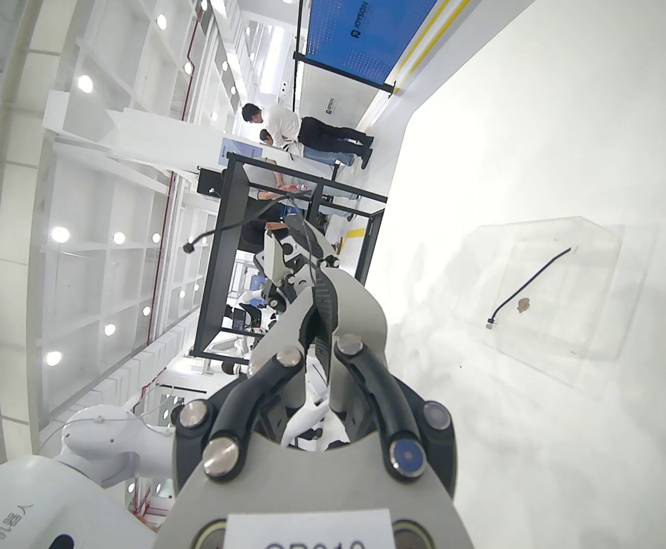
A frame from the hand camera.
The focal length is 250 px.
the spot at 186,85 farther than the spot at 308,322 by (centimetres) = 384.5
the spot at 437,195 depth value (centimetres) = 39.5
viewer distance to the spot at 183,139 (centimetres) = 280.5
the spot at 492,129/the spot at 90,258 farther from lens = spot at 90,258
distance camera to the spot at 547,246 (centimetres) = 20.8
